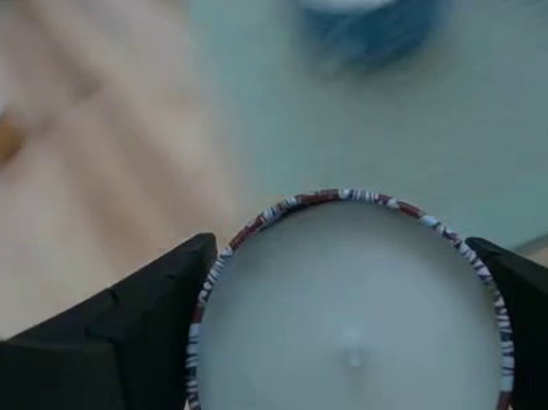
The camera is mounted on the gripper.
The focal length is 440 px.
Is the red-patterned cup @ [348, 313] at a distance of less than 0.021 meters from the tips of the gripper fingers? no
